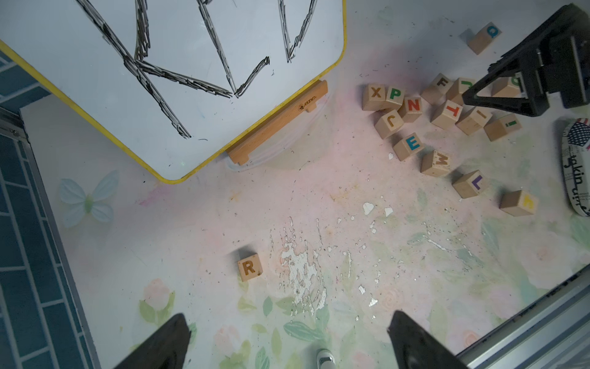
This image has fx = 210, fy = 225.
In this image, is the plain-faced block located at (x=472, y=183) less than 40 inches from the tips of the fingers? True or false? True
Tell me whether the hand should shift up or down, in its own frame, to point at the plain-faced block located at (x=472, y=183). Down
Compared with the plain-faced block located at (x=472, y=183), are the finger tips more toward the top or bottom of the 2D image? Bottom
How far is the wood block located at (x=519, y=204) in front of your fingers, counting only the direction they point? 9.0 inches
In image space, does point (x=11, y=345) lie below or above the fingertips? Below
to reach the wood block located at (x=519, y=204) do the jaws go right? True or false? True
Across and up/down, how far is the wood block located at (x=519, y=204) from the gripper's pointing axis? Right: 14.7 inches, down: 2.8 inches
